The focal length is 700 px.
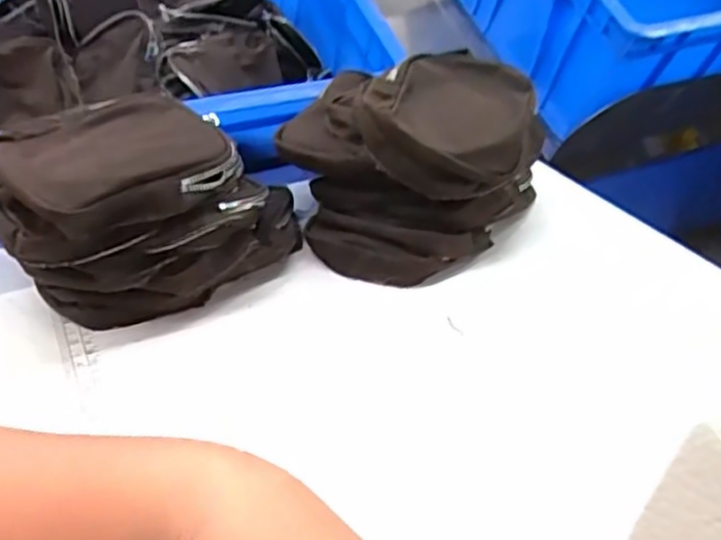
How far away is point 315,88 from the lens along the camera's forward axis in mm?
633

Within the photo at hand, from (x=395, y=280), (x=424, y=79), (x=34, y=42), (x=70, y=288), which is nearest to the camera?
(x=70, y=288)

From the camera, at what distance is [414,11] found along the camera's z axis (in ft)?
3.524

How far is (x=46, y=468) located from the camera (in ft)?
0.839

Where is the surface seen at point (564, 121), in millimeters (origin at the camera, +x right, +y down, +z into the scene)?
(271, -197, 934)

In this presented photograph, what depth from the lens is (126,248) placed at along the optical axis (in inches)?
17.23

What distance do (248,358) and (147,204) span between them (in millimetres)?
120

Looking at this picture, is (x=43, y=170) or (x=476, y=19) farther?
(x=476, y=19)

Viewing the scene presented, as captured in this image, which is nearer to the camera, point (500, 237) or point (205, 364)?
point (205, 364)

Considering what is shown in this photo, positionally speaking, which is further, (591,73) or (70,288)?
(591,73)

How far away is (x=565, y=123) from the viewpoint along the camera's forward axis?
0.934 metres

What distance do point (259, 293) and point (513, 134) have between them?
0.715 ft

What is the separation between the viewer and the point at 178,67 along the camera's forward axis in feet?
2.125

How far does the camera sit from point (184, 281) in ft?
1.504

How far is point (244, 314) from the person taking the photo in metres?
0.483

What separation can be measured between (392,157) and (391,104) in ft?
0.178

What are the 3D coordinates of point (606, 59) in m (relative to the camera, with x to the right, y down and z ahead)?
(0.293, -0.250, 0.836)

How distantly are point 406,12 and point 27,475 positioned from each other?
96.2cm

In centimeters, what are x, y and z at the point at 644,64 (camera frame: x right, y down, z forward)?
(33.5, -24.3, 82.9)

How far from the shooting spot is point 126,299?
0.462 meters

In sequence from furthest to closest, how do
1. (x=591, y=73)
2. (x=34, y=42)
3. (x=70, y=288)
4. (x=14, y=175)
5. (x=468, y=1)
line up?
(x=468, y=1), (x=591, y=73), (x=34, y=42), (x=70, y=288), (x=14, y=175)

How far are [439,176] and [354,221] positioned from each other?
74 mm

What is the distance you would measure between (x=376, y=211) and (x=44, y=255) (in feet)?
0.753
